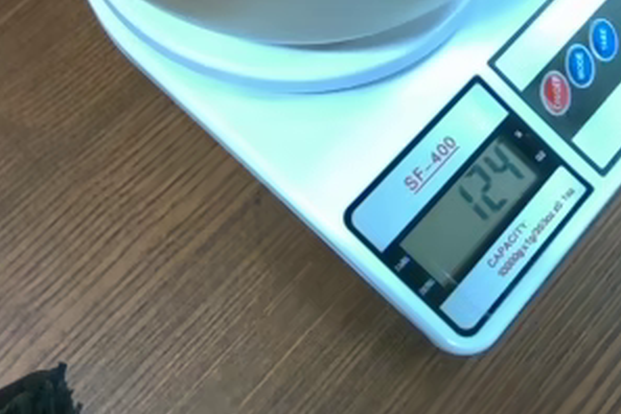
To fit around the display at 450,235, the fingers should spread 2.0 centimetres.
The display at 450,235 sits 21.7 centimetres from the camera.
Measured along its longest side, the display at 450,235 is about 5.0 centimetres.
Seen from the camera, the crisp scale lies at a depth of 22.3 centimetres.
